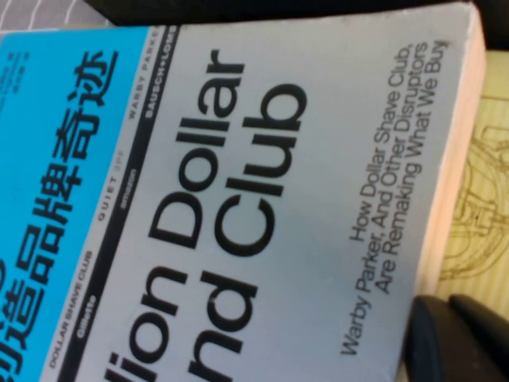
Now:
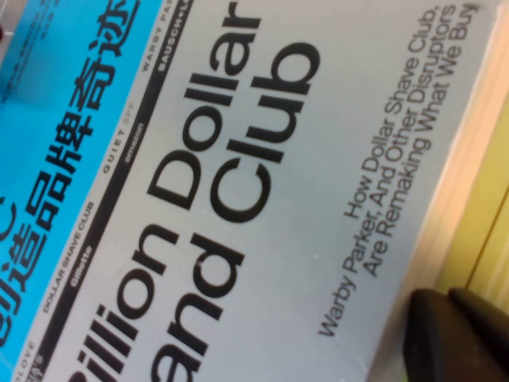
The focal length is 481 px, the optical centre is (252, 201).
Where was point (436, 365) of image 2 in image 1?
on the gripper
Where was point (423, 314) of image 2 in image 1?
on the gripper
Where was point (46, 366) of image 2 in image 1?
out of view
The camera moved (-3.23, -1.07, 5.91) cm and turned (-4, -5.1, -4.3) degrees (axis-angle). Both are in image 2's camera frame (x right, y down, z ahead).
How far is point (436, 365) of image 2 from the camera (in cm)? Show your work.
Match in image 1: it moves with the camera, so can't triangulate
Depth ≈ 8.8 cm
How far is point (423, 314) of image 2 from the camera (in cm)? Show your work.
Match in image 1: it moves with the camera, so can't triangulate
Depth ≈ 10.6 cm
